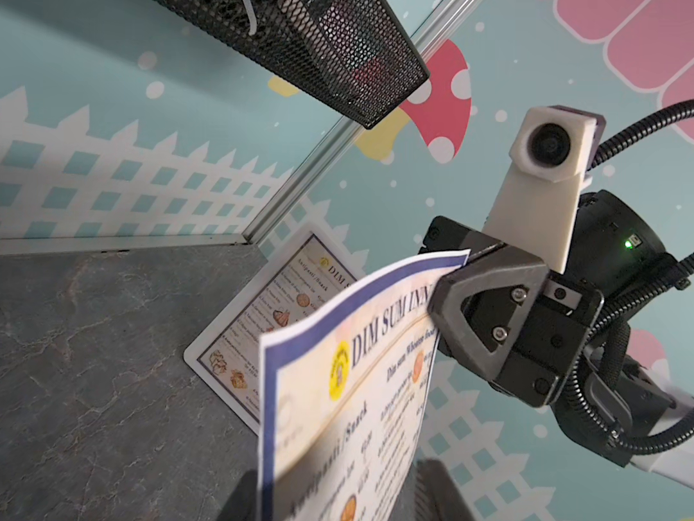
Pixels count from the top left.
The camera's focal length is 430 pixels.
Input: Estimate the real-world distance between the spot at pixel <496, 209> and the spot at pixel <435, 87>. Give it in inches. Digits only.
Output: 22.6
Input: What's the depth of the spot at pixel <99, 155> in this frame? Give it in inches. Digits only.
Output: 18.5
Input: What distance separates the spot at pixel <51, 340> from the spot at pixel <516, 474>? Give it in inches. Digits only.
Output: 28.0
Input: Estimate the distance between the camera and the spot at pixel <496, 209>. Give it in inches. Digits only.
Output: 9.8
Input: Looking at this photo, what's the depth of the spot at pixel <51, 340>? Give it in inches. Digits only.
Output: 15.9
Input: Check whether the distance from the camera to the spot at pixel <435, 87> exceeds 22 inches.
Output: Yes
